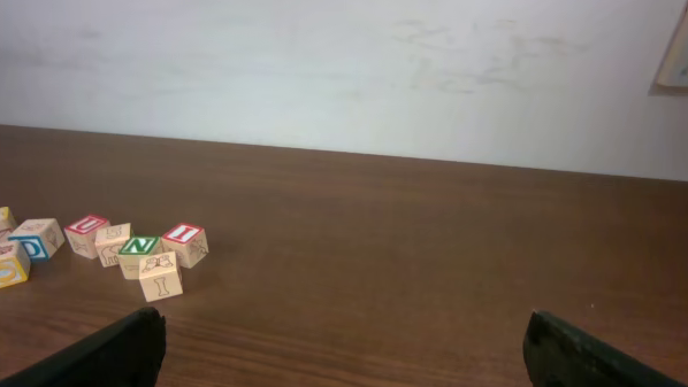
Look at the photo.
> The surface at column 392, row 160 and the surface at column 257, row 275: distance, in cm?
Around 33.0 cm
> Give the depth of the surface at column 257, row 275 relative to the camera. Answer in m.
Around 0.366 m
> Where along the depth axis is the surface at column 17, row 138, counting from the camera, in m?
Around 0.666 m
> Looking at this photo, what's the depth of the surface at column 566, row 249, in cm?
Around 41.6 cm
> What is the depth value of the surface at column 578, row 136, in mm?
Around 567 mm
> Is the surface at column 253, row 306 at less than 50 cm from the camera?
Yes
